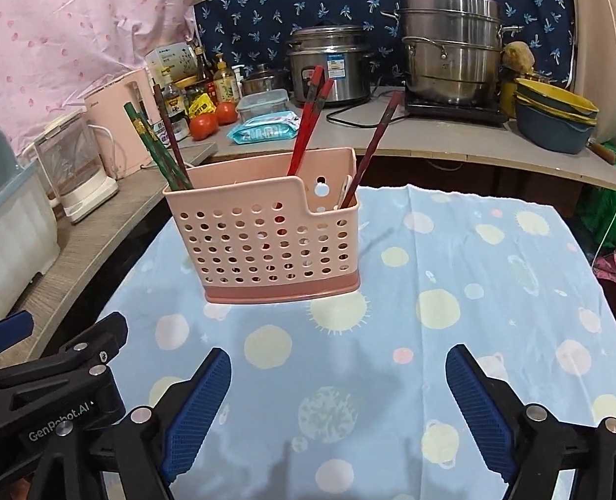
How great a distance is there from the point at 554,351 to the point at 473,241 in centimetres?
18.8

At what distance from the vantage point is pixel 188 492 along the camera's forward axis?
0.188 metres

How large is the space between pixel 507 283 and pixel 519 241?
0.311 ft

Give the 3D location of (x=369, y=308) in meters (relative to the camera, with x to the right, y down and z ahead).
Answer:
(0.065, 0.062, 0.318)

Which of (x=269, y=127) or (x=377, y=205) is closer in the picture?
(x=377, y=205)

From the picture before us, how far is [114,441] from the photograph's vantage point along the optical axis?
5.5 cm

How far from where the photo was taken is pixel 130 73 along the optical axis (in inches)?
20.94

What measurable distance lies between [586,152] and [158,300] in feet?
3.349

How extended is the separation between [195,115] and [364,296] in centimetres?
92.6

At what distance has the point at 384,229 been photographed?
16.31 inches

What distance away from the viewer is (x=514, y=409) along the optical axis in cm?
6.0

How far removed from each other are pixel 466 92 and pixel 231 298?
731 mm

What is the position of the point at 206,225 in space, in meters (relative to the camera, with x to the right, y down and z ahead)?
(-0.101, -0.025, 0.291)

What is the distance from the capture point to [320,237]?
29.9cm

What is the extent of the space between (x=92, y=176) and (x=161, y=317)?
0.455m

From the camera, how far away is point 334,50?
72.9 centimetres

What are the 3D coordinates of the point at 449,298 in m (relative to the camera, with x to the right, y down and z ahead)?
(0.155, 0.053, 0.309)

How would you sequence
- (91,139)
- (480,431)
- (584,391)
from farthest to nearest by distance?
(91,139) → (584,391) → (480,431)

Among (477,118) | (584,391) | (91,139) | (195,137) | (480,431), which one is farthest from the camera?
(195,137)

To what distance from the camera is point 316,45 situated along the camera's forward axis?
0.735 meters

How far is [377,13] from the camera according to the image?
0.814 meters

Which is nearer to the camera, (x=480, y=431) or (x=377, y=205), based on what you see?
(x=480, y=431)
